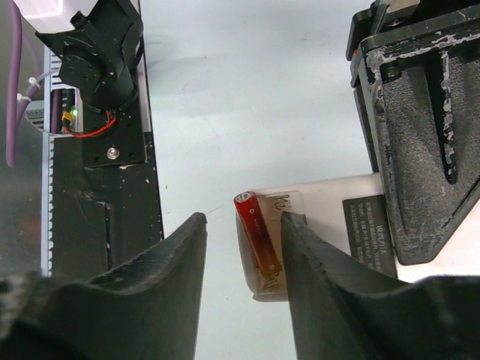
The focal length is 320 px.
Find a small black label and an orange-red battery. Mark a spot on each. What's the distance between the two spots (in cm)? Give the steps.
Small black label: pixel (364, 209), depth ≈ 13.3 cm
Orange-red battery: pixel (247, 205), depth ≈ 14.1 cm
Difference in the image plane ≈ 4.8 cm
Depth difference = 14.1 - 13.3 = 0.8 cm
Total distance = √(difference in the image plane² + depth difference²) = √(4.8² + 0.8²) = 4.9 cm
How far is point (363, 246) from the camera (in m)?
0.13
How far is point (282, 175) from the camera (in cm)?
41.3
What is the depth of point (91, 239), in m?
0.36
